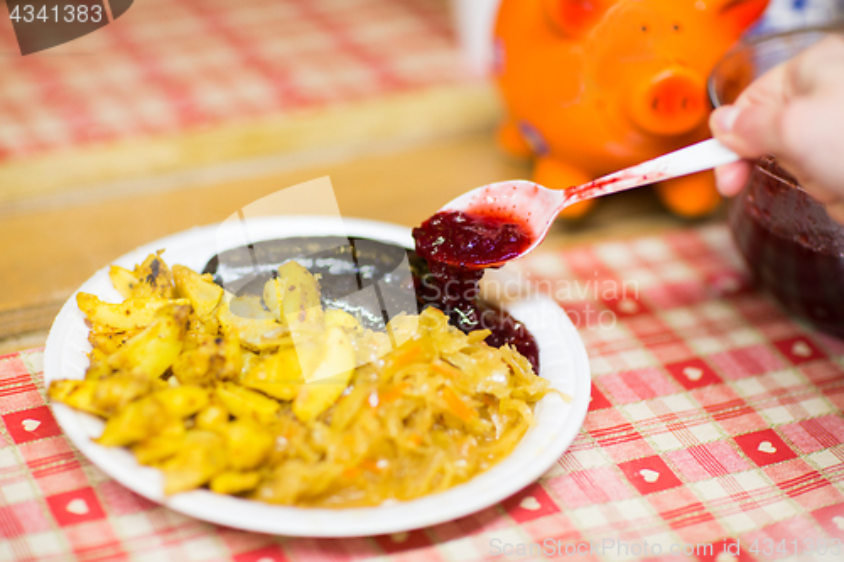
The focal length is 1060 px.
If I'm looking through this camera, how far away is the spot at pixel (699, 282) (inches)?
21.5in

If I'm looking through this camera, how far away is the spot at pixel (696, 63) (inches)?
20.1in

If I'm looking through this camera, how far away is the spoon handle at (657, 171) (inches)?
18.1in

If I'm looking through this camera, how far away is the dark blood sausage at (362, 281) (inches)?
18.3in

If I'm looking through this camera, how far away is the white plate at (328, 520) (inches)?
14.7in

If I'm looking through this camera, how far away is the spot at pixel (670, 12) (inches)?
19.7in

